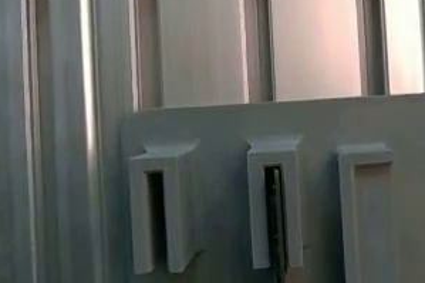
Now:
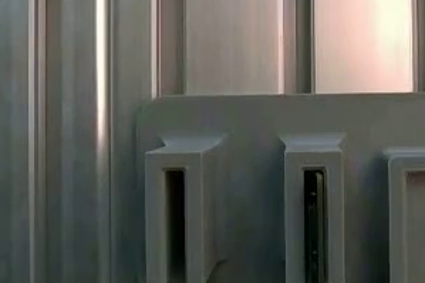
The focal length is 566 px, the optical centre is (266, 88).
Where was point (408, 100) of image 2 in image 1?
[355, 103]
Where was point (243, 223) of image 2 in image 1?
[218, 217]
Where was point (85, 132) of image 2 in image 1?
[77, 144]
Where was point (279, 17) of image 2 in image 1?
[241, 36]
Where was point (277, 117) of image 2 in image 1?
[243, 123]
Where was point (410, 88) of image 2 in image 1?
[358, 92]
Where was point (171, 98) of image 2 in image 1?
[150, 111]
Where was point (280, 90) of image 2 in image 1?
[246, 99]
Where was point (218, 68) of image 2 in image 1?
[190, 83]
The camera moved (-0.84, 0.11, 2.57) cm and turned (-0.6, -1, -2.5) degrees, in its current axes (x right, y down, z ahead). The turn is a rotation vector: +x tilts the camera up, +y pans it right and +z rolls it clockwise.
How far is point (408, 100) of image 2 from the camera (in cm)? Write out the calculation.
In image 1: (355, 103)
Lens distortion: small
Without the rotation = (355, 103) rotated by (0.6, 1, 2.5) degrees = (365, 101)
Shift in x = 365 − 408 = -43 px
Pixels from centre = 365 − 266 = 99 px
Depth = (focal length × move right − pixels from centre × move ahead) / shift = (566 × (-0.84) − 99 × 2.57) / (-43) = (-475.44 − 254.43) / (-43) = -729.87 / (-43) = 17.0 cm
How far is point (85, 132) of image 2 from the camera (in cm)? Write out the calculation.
In image 1: (77, 144)
Lens distortion: small
Without the rotation = (77, 144) rotated by (0.6, 1, 2.5) degrees = (86, 130)
Shift in y = 130 − 132 = -2 px, too small to triangulate
Depth ≈ 17.7 cm
